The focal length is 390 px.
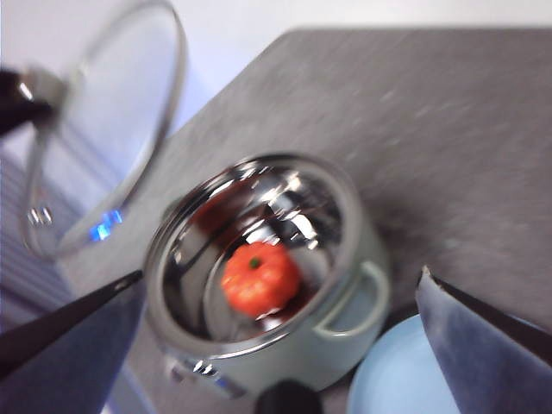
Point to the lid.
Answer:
[112,121]

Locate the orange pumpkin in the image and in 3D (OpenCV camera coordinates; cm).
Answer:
[259, 279], at (-2.3, 7.2, 38.2)

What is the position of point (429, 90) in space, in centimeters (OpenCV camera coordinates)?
(22.8, -17.8, 60.6)

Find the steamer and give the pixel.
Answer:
(345, 341)

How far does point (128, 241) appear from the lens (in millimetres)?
693

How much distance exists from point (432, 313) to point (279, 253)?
0.285 metres

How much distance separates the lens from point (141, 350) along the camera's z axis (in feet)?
1.709

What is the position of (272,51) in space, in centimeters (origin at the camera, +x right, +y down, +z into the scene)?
(-2.6, -37.3, 94.1)

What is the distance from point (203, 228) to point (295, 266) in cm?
12.5

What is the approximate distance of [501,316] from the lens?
0.322ft

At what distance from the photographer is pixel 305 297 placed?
40.8cm

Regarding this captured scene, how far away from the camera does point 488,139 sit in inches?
19.72

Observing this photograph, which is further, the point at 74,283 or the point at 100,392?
the point at 74,283

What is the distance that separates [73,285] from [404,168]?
22.70 inches

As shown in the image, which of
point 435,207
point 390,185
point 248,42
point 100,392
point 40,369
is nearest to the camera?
point 40,369

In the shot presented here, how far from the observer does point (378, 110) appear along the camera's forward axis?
62.8cm

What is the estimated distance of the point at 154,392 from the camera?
1.546 ft

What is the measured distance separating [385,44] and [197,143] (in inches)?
16.37

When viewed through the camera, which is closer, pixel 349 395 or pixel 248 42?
pixel 349 395

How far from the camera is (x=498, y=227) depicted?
0.423m
